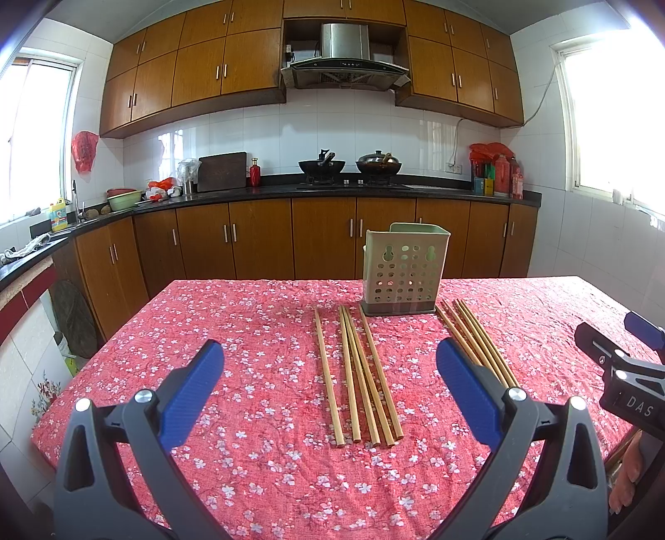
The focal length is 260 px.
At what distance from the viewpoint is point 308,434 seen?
0.670 ft

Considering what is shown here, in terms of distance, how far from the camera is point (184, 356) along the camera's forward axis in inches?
11.60

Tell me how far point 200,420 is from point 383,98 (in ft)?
7.262

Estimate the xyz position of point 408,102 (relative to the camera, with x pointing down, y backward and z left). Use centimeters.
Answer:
(-129.0, -157.8, -58.7)

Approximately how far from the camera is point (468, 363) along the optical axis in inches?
3.27

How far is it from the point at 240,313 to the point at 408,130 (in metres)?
2.003

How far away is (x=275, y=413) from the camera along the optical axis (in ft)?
0.745

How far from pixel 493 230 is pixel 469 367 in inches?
73.32

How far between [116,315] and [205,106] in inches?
61.55

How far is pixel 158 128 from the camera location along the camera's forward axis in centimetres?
159.6

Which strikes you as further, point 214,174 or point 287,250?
point 214,174

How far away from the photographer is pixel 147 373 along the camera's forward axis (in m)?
0.251

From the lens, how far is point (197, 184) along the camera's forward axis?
5.781 ft

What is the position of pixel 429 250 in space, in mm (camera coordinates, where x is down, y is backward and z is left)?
(-32, -372, -149)

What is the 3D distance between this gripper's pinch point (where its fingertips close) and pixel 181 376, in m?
0.077

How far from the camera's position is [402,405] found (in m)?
0.237

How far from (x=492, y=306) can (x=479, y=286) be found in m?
0.093

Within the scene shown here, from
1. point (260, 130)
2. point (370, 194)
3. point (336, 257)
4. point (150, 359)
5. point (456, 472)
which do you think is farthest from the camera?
point (260, 130)

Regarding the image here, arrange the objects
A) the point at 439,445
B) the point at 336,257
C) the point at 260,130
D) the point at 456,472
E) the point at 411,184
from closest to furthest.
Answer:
1. the point at 456,472
2. the point at 439,445
3. the point at 336,257
4. the point at 260,130
5. the point at 411,184

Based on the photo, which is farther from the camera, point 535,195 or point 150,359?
point 535,195

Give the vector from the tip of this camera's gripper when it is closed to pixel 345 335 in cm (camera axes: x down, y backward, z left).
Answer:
(5.6, -22.1, -2.0)

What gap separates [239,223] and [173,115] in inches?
45.63

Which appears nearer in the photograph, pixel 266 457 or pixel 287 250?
pixel 266 457

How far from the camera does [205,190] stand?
176.9 centimetres

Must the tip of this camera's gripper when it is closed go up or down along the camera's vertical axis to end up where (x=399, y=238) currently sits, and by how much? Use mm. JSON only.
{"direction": "up", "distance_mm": 83}

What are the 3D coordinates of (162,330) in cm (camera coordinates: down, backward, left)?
(9.7, -34.3, 27.6)

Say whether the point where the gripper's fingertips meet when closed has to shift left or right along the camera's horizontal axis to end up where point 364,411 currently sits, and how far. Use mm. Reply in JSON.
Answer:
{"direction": "right", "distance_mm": 34}
